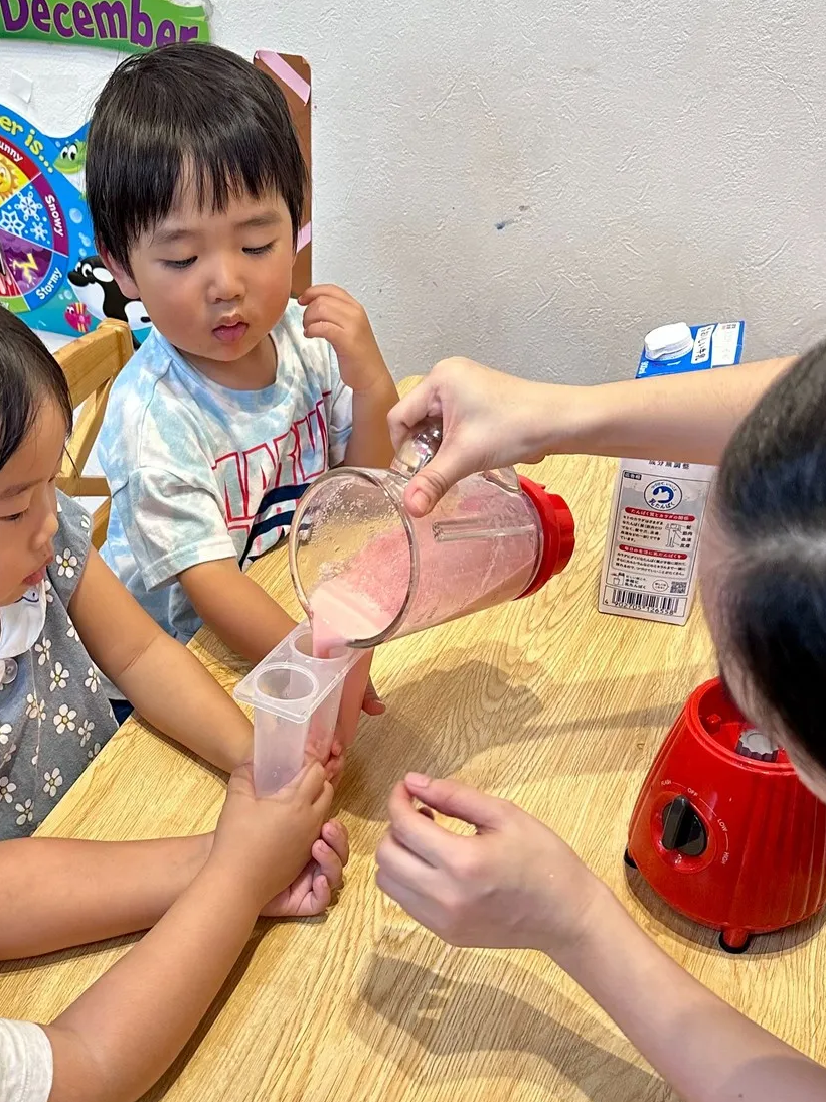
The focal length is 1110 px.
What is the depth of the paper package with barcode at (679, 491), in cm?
89.5
